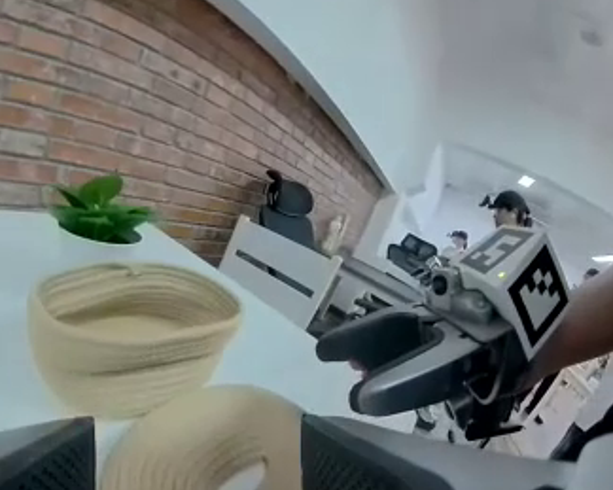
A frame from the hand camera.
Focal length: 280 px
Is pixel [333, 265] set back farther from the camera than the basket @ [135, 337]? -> yep
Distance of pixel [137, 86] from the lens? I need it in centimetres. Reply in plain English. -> The estimated depth of pixel [137, 86] from the camera is 62.2 cm.
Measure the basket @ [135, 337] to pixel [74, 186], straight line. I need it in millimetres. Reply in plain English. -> The 3D distance between the basket @ [135, 337] and pixel [74, 186] comes to 641 mm.
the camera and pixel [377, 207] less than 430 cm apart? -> yep
